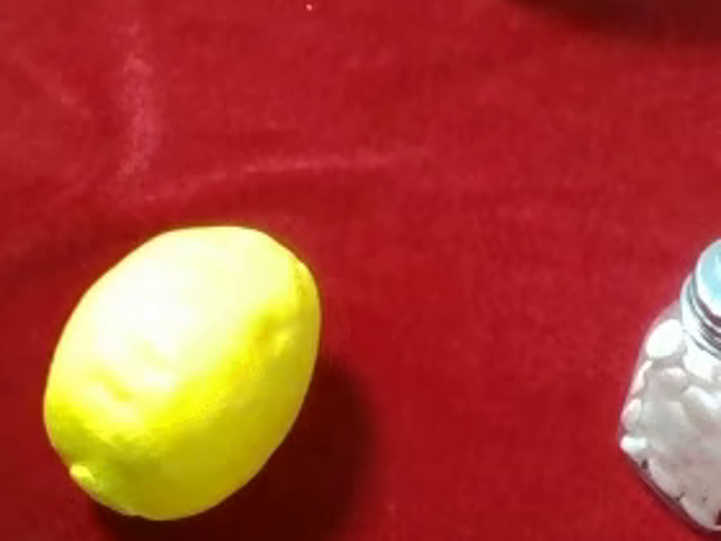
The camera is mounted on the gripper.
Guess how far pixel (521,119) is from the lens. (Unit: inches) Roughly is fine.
20 inches

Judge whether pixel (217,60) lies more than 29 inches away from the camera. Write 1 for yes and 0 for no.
0

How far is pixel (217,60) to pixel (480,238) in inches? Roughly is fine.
5 inches

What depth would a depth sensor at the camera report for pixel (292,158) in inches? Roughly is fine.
20 inches

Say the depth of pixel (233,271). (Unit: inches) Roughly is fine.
16 inches

